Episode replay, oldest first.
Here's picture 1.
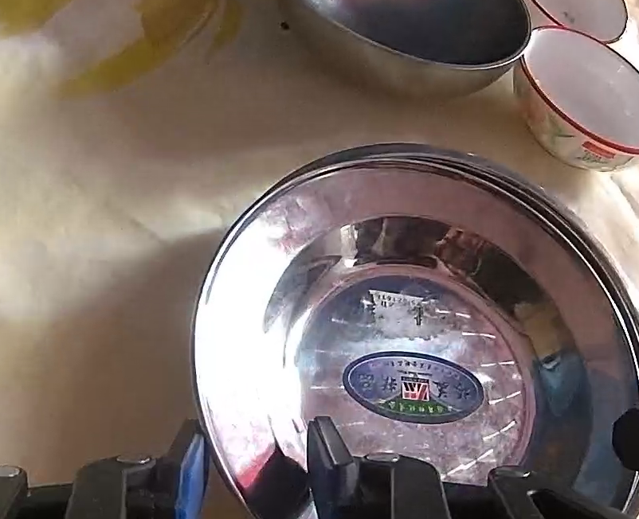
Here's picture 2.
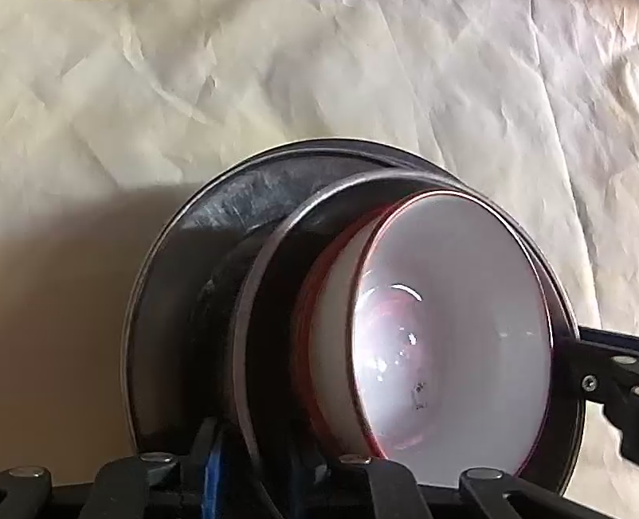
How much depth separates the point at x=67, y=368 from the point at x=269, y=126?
Roughly 6.1 centimeters.
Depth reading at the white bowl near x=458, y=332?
18.3 centimeters.
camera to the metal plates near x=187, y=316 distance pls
It's 16.8 centimeters away.
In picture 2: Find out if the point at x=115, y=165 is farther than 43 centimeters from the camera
No
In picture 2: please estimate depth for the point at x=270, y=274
14.6 centimeters or so.
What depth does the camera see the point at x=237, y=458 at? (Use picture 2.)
14.3 centimeters from the camera.
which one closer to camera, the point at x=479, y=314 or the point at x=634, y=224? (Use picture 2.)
It looks like the point at x=479, y=314 is nearer.
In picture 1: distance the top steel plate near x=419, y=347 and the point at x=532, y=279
It's about 5.1 centimeters.
